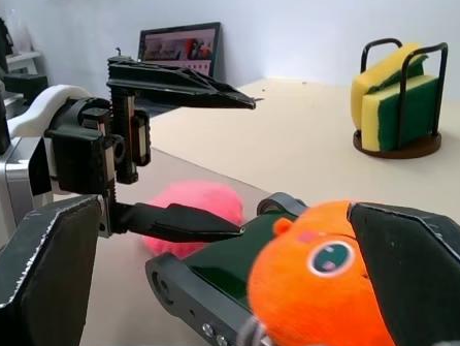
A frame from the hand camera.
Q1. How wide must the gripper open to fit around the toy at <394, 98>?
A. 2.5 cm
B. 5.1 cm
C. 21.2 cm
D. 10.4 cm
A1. D. 10.4 cm

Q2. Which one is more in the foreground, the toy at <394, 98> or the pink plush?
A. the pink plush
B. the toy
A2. A. the pink plush

